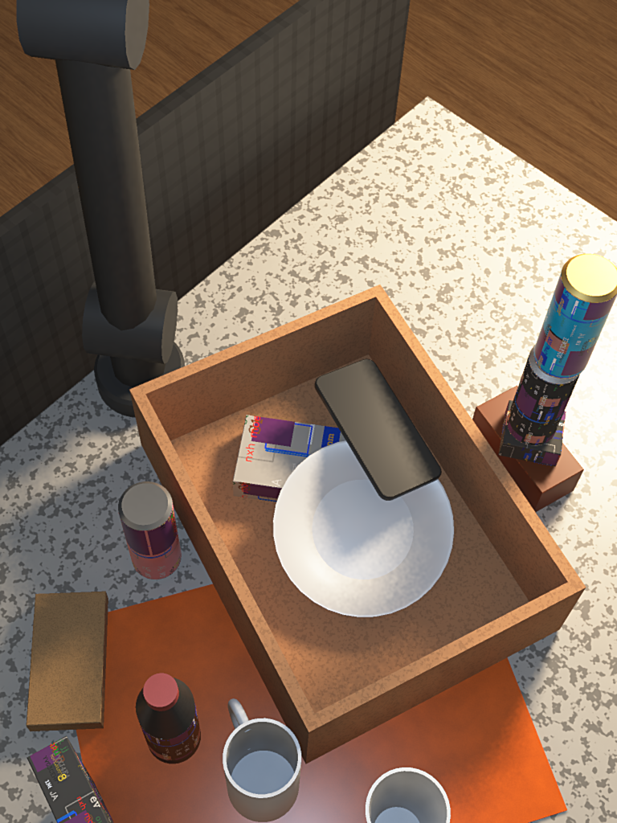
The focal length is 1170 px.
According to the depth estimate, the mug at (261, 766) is 113.8 cm from the camera.
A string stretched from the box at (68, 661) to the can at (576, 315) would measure 59.8 cm.
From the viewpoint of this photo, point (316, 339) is 129.3 cm away.
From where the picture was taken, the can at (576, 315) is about 103.0 cm away.
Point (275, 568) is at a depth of 124.2 cm.
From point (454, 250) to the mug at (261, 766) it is 68.1 cm.
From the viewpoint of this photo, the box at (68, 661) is 116.6 cm away.
